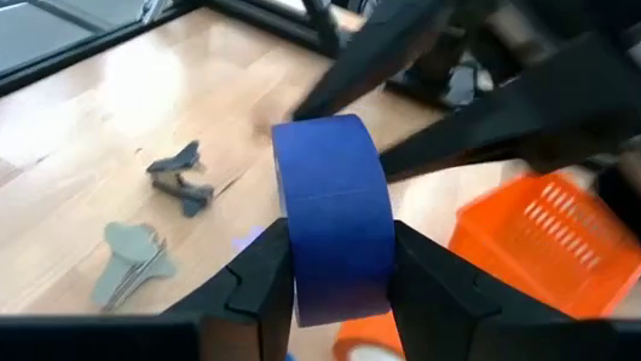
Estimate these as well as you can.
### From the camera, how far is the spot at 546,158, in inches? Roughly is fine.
5

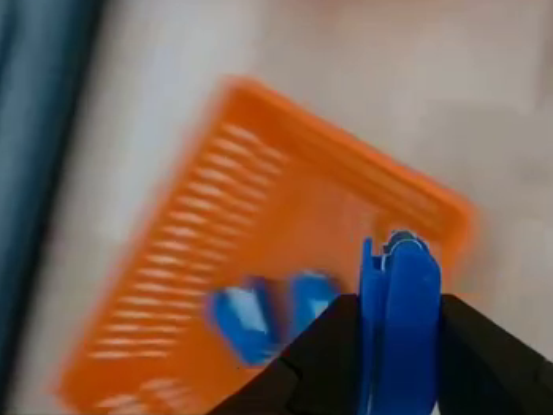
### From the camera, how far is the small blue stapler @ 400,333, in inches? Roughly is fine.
3

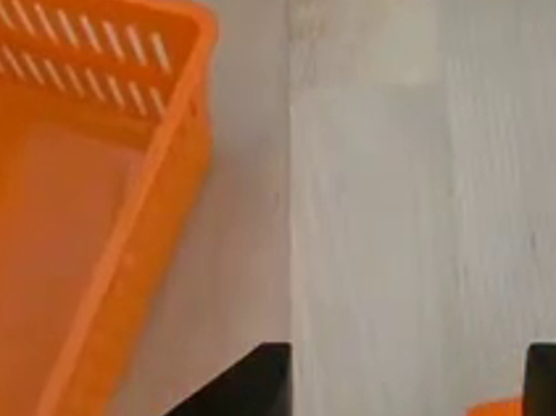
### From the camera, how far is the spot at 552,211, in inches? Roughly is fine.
9

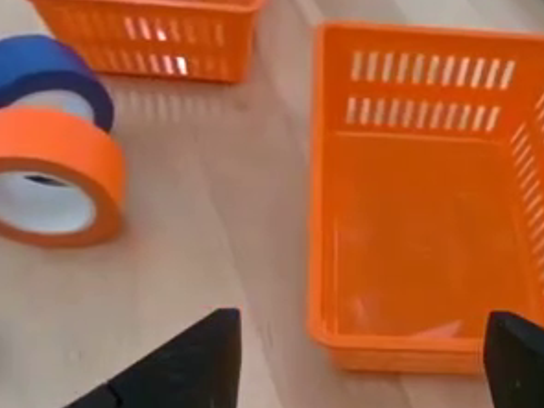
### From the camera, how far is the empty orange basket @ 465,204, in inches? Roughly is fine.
11

